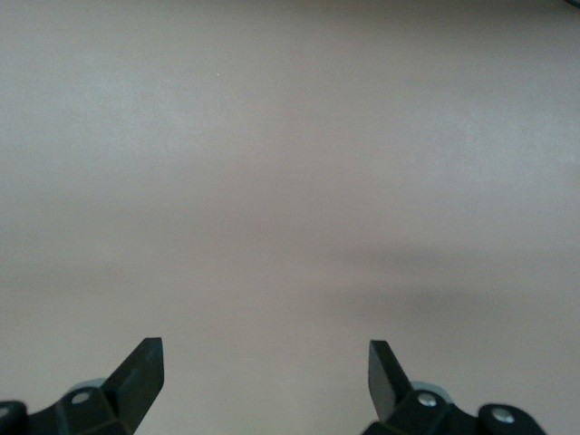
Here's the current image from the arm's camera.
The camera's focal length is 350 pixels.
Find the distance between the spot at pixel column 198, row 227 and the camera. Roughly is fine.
574 millimetres.

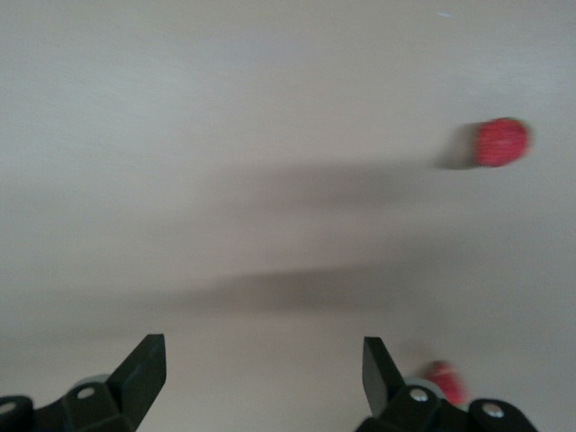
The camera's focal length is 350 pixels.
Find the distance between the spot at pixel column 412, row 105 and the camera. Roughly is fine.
236 millimetres.

